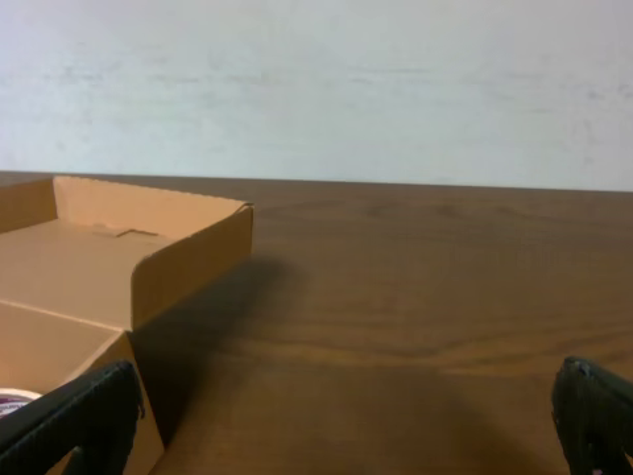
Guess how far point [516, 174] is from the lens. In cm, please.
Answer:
58.0cm
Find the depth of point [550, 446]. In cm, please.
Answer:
25.7cm
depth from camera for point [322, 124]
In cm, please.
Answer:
58.4cm
